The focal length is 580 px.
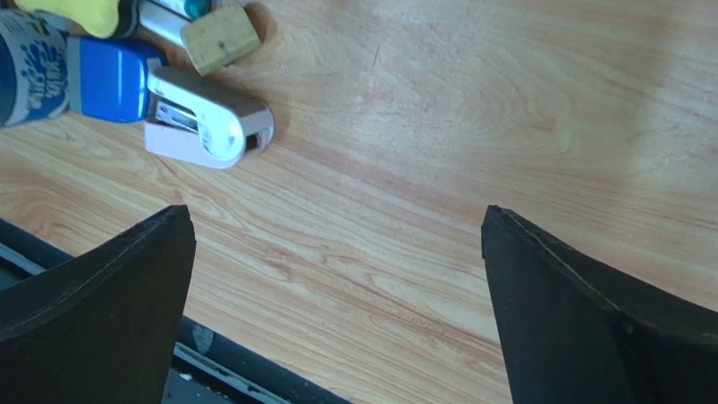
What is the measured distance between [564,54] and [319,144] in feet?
0.377

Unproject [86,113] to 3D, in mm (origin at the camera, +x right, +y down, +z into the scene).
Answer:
(-145, -47, 298)

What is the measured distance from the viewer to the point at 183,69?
0.282 meters

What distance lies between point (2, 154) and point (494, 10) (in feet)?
1.074

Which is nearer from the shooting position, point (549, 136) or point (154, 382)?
point (154, 382)

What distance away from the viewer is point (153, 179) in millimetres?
322

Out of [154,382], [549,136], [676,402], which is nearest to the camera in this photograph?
[676,402]

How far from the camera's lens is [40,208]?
37.0 centimetres

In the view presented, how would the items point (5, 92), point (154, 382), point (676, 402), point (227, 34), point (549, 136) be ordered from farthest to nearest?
point (5, 92), point (227, 34), point (549, 136), point (154, 382), point (676, 402)

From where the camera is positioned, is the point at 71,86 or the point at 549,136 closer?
the point at 549,136

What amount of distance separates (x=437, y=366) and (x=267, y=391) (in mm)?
117

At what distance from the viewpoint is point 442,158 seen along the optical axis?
0.824 feet

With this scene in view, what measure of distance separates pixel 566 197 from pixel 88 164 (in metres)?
0.268

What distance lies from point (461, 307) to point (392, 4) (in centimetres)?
13.9

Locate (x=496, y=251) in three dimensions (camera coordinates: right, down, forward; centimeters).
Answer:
(3.2, 1.1, 13.6)

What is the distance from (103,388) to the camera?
0.095m

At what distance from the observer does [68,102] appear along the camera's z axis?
32.4 cm

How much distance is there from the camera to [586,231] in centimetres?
23.6

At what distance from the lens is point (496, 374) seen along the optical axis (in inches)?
10.72

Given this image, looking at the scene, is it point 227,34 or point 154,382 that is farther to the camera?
point 227,34

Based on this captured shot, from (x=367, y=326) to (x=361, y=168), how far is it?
0.081 m

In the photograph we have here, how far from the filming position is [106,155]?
0.331 meters

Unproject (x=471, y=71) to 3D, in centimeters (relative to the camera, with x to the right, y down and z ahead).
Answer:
(4.6, -5.4, 23.4)
